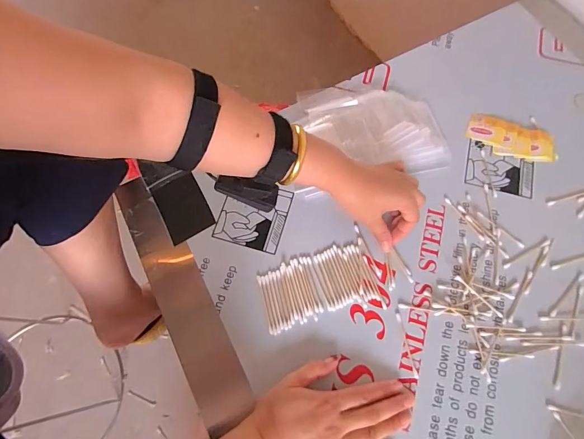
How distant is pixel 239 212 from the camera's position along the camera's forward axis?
479 mm

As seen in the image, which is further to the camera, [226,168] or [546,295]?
[546,295]

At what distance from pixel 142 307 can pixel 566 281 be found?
60.5 centimetres

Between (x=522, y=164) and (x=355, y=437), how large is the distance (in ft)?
1.389

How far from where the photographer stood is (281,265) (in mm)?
449

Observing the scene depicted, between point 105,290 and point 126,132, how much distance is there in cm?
33.4

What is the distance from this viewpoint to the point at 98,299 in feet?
1.673

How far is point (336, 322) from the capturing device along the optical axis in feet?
1.393

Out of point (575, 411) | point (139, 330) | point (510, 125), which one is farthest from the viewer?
point (139, 330)

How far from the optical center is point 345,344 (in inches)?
16.43

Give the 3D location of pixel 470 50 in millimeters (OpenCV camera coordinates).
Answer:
(290, -274, 569)

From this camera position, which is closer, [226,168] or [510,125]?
[226,168]

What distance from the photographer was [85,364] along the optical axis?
85.7 centimetres

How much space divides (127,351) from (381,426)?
71.7cm

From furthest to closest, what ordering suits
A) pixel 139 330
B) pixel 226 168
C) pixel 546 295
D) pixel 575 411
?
pixel 139 330
pixel 546 295
pixel 575 411
pixel 226 168

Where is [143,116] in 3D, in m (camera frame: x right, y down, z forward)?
(-0.112, -0.078, 0.264)

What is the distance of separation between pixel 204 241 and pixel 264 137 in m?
0.201

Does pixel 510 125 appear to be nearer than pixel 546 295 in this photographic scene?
No

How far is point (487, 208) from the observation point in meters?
0.473

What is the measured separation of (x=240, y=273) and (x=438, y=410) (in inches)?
10.97

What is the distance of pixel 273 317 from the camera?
1.400ft

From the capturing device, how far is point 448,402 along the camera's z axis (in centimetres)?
39.3

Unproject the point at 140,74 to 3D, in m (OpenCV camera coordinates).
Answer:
(-0.112, -0.107, 0.258)
